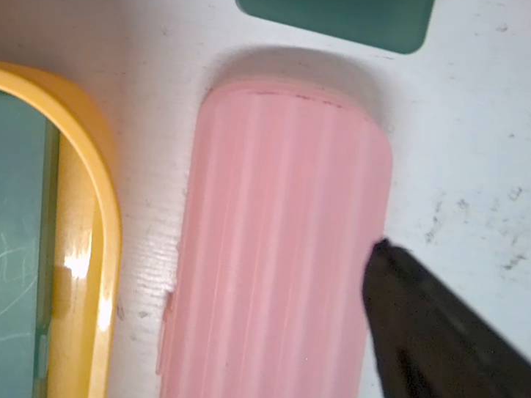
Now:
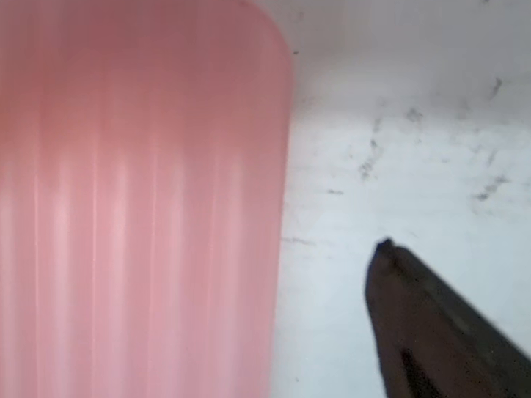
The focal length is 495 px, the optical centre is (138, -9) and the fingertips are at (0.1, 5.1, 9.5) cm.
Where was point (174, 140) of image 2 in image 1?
[315, 197]
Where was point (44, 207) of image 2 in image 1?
[228, 230]
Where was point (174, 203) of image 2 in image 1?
[310, 239]
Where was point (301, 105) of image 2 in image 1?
[391, 186]
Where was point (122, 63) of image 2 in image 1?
[289, 146]
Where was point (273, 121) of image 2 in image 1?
[375, 194]
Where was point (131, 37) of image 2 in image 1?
[297, 131]
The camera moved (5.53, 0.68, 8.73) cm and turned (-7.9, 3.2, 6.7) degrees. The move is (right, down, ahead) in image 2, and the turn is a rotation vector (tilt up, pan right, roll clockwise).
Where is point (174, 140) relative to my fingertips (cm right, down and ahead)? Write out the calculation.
Match in image 1: (315, 197)
Lens distortion: small
Corrected for the turn = (315, 197) rotated by (7.9, -3.2, -6.7) degrees = (295, 99)
Shift in x = 295 - 174 = 121 px
Pixels from centre = 295 - 138 = 157 px
Depth = (focal length * move right - pixels from centre * move ahead) / shift = (495 * 5.53 - 157 * 8.73) / 121 = (2737.35 - 1370.61) / 121 = 1366.74 / 121 = 11.3 cm
Right of the camera ~ 0.8 cm
Down from the camera ~ 3.2 cm
Offset = (right, down, depth) - fingertips = (0.8, 3.2, 11.3) - (0.1, 5.1, 9.5) = (0.7, -1.9, 1.8) cm
Would the fingertips close on that exact spot? no
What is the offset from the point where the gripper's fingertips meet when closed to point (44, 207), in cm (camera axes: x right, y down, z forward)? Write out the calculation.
Match in image 1: (228, 230)
Lens distortion: small
Corrected for the turn = (228, 230) rotated by (7.9, -3.2, -6.7) degrees = (217, 139)
Shift in x = 217 - 44 = 173 px
Pixels from centre = 217 - 138 = 79 px
Depth = (focal length * move right - pixels from centre * move ahead) / shift = (495 * 5.53 - 79 * 8.73) / 173 = (2737.35 - 689.67) / 173 = 2047.68 / 173 = 11.8 cm
Right of the camera ~ -2.3 cm
Down from the camera ~ 4.8 cm
Offset = (right, down, depth) - fingertips = (-2.3, 4.8, 11.8) - (0.1, 5.1, 9.5) = (-2.4, -0.3, 2.3) cm
Would the fingertips close on that exact spot? no
